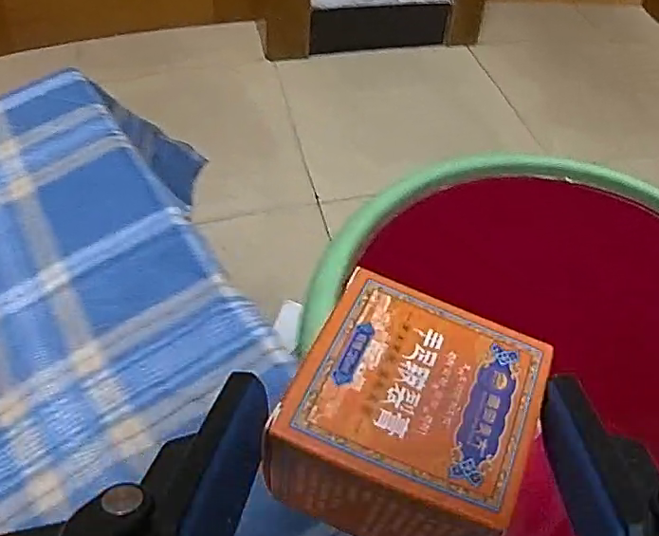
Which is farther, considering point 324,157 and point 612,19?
point 612,19

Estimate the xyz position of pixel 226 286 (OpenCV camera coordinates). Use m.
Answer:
(-0.042, 0.007, 0.232)

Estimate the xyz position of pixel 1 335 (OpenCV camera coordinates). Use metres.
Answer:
(-0.136, 0.029, 0.212)

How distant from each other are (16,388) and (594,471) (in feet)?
0.657

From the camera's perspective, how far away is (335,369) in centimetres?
10.7

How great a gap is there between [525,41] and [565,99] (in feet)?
0.872

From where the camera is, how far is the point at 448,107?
1.224m

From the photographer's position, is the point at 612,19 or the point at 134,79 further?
the point at 612,19

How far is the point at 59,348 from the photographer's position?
210mm

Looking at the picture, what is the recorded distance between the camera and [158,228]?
25.1 centimetres

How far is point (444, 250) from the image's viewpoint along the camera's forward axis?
33.0cm

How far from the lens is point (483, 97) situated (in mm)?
1256

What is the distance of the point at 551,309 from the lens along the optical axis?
0.378 meters

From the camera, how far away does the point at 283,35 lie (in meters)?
1.263

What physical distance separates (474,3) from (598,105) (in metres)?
0.398

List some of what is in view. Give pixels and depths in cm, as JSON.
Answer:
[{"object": "counter", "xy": [37, 225], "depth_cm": 24.9}, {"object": "red bin", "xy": [568, 261], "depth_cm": 34.6}, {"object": "orange box", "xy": [407, 415], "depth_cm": 10.1}]

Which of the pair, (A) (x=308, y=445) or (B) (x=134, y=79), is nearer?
(A) (x=308, y=445)

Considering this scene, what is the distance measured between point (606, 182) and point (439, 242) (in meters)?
0.102
